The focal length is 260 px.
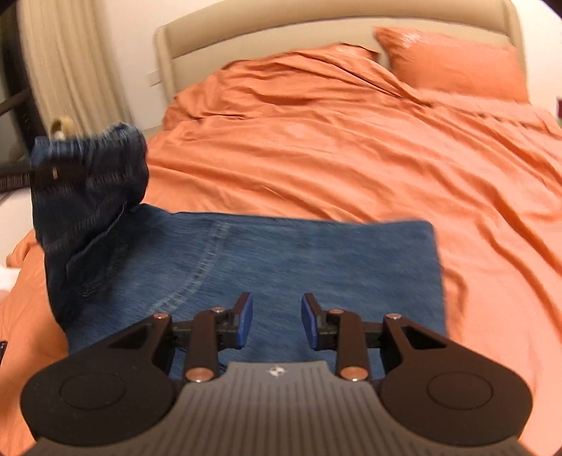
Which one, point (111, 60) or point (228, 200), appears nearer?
point (228, 200)

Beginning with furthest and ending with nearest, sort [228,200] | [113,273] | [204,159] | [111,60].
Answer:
[111,60]
[204,159]
[228,200]
[113,273]

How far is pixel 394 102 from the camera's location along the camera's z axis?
0.630m

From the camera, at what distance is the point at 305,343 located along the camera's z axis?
0.207m

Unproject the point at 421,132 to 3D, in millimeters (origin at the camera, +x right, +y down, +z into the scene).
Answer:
(312, -226, 484)

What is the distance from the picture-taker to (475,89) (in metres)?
0.630

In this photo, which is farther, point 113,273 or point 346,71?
point 346,71

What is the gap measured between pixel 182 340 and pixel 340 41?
4.030 ft

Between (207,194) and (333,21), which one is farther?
(333,21)

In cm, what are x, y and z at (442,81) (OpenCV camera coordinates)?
(58.1, -55.0, 68.0)

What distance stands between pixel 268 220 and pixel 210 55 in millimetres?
1221

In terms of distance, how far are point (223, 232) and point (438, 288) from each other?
0.864ft

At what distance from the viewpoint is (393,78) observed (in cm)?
67.8

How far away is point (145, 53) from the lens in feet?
4.021

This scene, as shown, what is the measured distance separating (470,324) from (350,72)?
82.8 cm

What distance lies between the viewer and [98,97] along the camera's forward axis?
1.195 m

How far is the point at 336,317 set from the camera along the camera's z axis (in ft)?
0.302

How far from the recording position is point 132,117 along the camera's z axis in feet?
5.119

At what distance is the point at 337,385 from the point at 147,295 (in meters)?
0.280

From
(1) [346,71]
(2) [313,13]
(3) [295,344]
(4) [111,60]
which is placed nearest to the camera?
(3) [295,344]

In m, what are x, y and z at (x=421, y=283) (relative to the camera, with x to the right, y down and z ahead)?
(0.135, 0.045, 0.220)

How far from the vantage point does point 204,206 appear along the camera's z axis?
415 mm

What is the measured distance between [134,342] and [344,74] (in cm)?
90.6
